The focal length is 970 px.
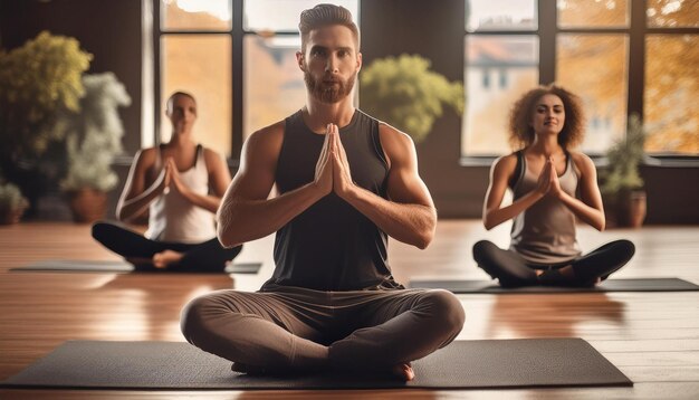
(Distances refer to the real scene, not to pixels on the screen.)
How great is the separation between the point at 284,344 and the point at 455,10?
21.4 ft

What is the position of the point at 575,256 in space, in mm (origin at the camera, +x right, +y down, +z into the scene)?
(1062, 265, 4535)

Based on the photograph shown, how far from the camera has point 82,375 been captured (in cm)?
273

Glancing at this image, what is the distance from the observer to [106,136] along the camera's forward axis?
8.27 m

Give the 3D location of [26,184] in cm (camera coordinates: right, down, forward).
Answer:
(-290, -14, 867)

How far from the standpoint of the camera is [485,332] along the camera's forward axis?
11.5 feet

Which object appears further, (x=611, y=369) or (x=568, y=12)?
(x=568, y=12)

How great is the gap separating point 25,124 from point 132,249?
137 inches

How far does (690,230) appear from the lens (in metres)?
7.82

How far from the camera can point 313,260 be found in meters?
2.84

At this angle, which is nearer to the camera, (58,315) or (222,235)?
(222,235)

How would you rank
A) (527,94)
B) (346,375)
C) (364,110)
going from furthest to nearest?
1. (364,110)
2. (527,94)
3. (346,375)

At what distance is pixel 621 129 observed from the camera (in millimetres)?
8891

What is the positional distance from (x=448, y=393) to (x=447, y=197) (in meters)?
6.33

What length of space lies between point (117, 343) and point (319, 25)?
127 centimetres

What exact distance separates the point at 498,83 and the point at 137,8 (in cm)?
338

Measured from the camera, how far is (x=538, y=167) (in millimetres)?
4480

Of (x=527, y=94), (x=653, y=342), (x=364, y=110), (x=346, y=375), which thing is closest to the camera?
(x=346, y=375)

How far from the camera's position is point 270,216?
2.69 meters

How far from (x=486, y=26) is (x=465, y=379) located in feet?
21.7

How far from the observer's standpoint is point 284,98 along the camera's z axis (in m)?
9.06

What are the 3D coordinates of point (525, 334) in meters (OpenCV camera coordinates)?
(0.62, 0.48, 3.43)

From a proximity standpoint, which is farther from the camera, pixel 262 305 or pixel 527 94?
pixel 527 94
